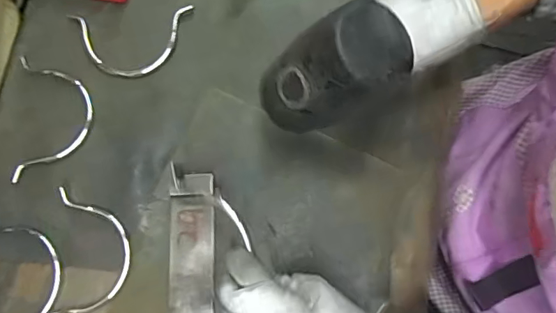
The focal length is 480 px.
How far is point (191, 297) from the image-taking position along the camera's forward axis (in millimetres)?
412

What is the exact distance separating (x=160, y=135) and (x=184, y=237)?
0.104 metres

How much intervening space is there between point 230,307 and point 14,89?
313 mm

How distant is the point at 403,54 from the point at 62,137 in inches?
12.82

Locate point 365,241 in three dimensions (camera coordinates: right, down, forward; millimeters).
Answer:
(80, 77, 430)

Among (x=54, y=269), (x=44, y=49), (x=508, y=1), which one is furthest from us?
(x=44, y=49)

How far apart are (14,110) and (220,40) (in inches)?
8.30

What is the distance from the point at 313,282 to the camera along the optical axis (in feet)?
1.106

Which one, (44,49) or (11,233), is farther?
(44,49)

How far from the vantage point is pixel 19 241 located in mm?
438

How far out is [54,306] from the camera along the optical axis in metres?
0.423

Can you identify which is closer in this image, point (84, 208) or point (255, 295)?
point (255, 295)

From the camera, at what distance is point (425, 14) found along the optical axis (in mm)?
361

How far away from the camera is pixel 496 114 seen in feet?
1.572

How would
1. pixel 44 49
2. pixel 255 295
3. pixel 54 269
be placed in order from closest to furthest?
pixel 255 295
pixel 54 269
pixel 44 49

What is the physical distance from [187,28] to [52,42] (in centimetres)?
14.2

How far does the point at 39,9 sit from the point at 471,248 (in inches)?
19.83

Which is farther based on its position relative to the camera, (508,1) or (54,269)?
(54,269)

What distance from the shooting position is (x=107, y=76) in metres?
0.471

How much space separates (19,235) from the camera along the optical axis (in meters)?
0.438

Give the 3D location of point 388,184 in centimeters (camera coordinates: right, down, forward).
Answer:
(10.2, 2.6, 43.8)

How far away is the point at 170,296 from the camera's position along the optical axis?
415 mm

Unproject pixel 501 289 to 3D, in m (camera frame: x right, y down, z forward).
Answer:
(0.193, 0.115, 0.409)
